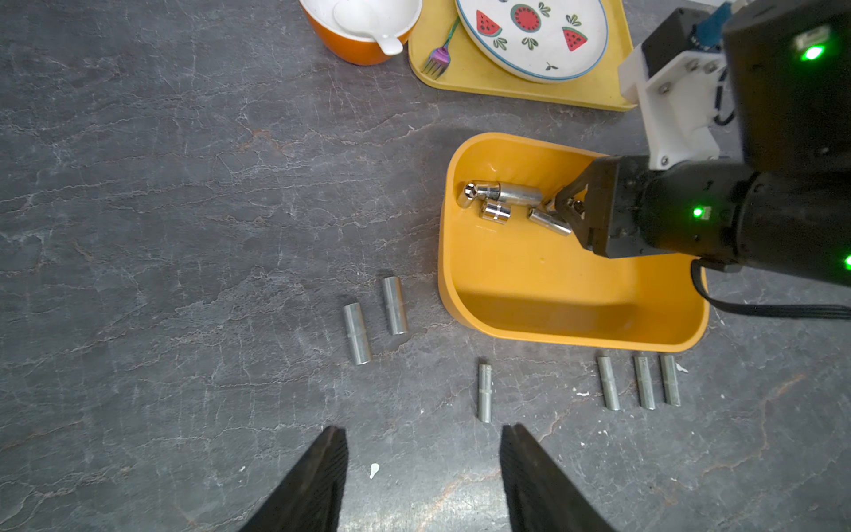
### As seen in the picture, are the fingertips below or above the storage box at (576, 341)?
below

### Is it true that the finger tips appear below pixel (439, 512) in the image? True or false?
false

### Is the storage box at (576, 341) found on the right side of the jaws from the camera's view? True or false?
true

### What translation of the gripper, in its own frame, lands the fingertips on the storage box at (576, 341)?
12.0 cm right, 6.3 cm down, 12.1 cm forward

